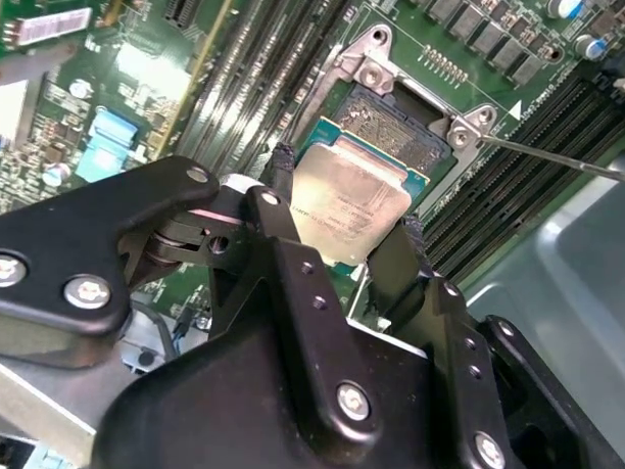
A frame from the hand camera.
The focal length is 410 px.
Find the depth of the point at [433, 309].
1. 209 millimetres
2. 108 millimetres
=> 2. 108 millimetres
What's the z-distance of the point at [36, 149] from the camera?
1. 183 millimetres
2. 349 millimetres
=> 1. 183 millimetres
Say how far the point at [407, 338] is from the point at [498, 165].
1. 469 millimetres
2. 108 millimetres
3. 225 millimetres
=> 2. 108 millimetres
In terms of distance to the camera, which is greater: the point at [393, 464] or the point at [407, 338]?
1. the point at [407, 338]
2. the point at [393, 464]
=> 1. the point at [407, 338]
How far apart, point to point, are the point at [433, 309] and the point at [65, 237]?
1. 46 millimetres
2. 24 millimetres
3. 86 millimetres
4. 163 millimetres
=> 3. 86 millimetres
